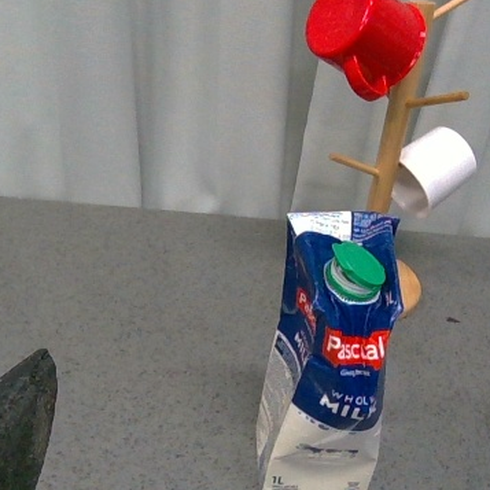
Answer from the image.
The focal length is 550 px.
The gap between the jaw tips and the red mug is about thirty-seven centimetres.
